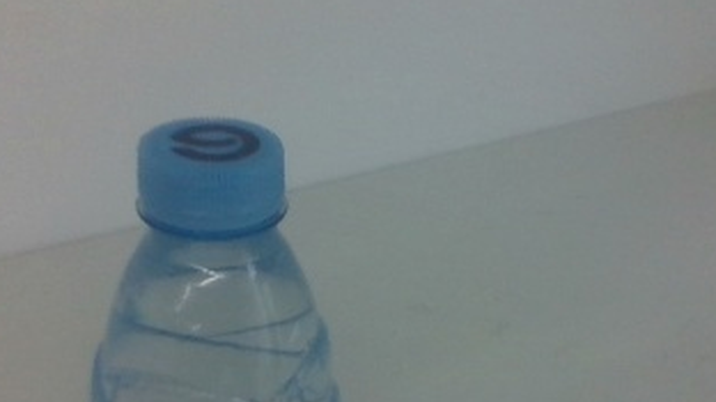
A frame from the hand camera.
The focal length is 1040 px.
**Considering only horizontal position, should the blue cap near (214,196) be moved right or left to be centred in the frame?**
right

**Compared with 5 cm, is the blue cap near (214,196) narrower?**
yep

